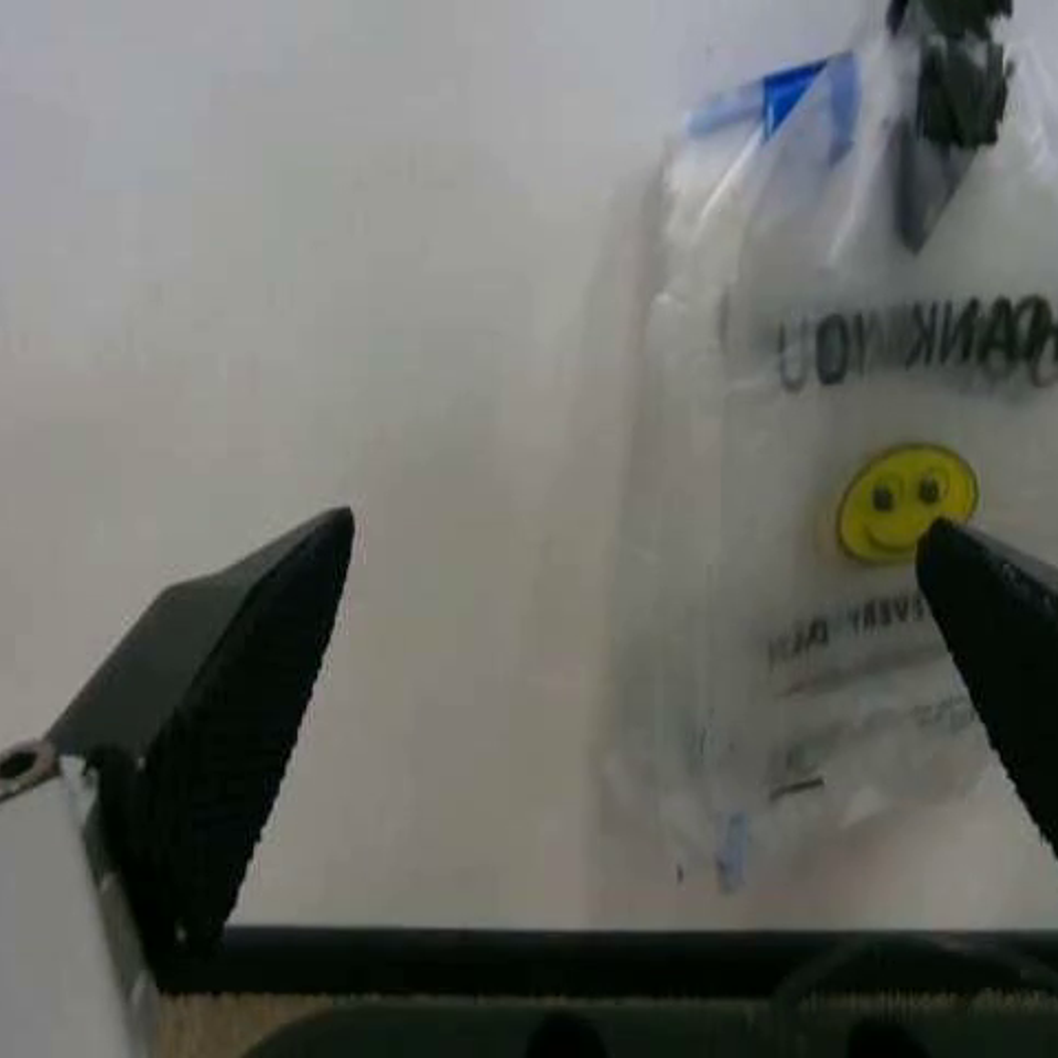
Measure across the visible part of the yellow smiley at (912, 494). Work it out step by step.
Real size ≈ 9.6 cm
Edge pixels: (842, 543), (962, 460)
Size in the image = √((962 - 842)² + (543 - 460)²) = 146 px
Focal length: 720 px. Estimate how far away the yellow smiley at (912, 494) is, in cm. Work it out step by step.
Distance from the camera = focal length × real size / size in the image = 720 × 9.6 / 146 = 47.3 cm
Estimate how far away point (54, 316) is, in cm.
42.8
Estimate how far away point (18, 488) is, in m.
0.46
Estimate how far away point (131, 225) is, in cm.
41.9
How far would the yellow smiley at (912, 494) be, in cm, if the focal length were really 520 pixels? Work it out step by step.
Distance from the camera = focal length × real size / size in the image = 520 × 9.6 / 146 = 34.2 cm
